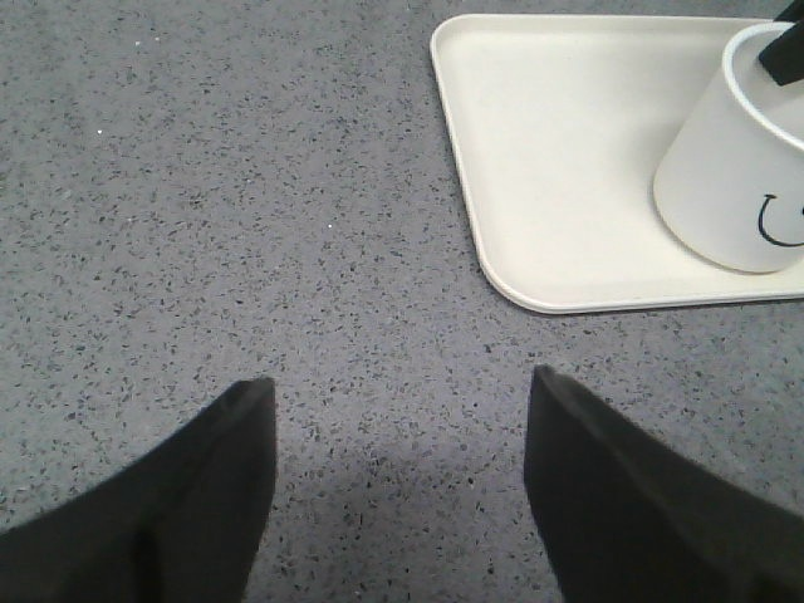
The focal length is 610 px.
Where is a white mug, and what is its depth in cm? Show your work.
Location: (730, 175)
Edges: (728, 42), (728, 266)
Apparent size = 266 − 42 = 224 px
True size ≈ 10.9 cm
Depth = focal length × true size / apparent size = 610 × 10.9 / 224 = 29.7 cm
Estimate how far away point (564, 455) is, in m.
0.10
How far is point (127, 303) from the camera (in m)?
0.28
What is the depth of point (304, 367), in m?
0.27
